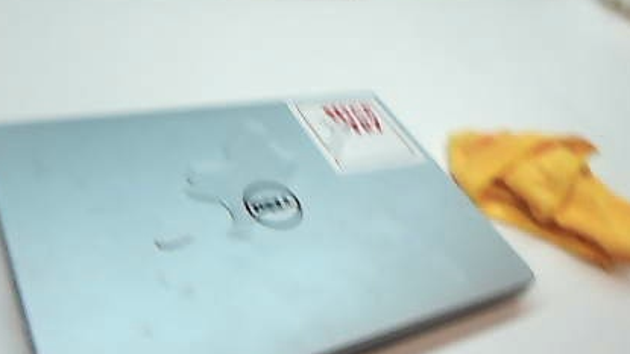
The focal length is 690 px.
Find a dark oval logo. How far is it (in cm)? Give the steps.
Location: (270, 202)
Edges: (245, 205), (301, 205)
Apparent size = 301 − 245 = 56 px
True size ≈ 3.9 cm
Depth = focal length × true size / apparent size = 690 × 3.9 / 56 = 48.1 cm
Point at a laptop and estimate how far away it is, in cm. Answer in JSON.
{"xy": [190, 248], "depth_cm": 41.4}
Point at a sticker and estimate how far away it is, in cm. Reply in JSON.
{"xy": [351, 129], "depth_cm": 56.7}
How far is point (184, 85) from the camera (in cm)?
57.8
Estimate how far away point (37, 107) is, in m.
0.501
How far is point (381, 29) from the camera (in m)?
0.777
